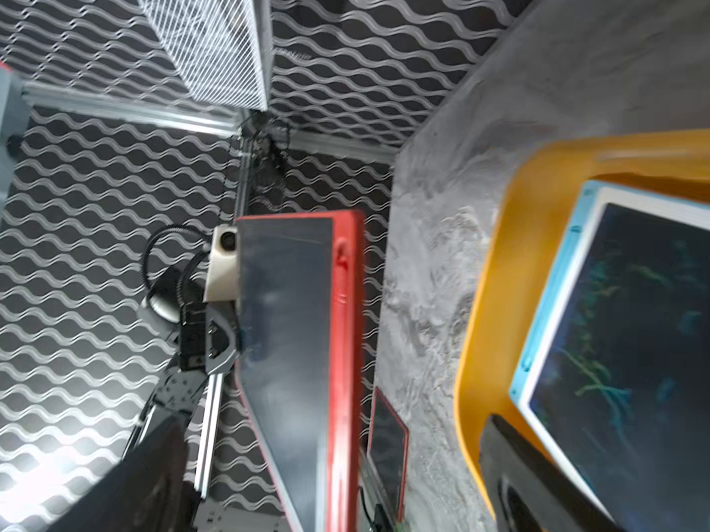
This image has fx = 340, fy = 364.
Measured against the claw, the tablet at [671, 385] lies right.
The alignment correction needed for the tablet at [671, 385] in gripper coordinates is 17.9 cm right and 5.5 cm down.
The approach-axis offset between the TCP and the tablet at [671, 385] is 6.9 cm.
